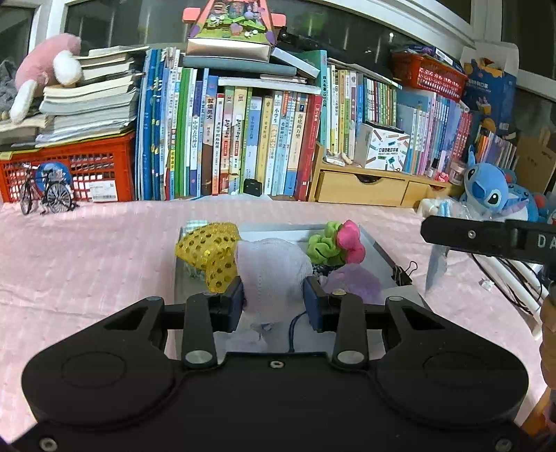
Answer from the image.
**Question:** Please report the distance between the lens and the white tray at (x=378, y=250). Answer in cm.
**Answer:** 38.4cm

**Question:** Point to a black bar.
**Answer:** (x=487, y=236)

**Question:** At which pixel can you see the yellow sequined pouch, and how far away, in cm?
**Answer:** (x=212, y=250), 25.3cm

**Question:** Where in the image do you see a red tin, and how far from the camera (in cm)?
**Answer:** can't see any red tin

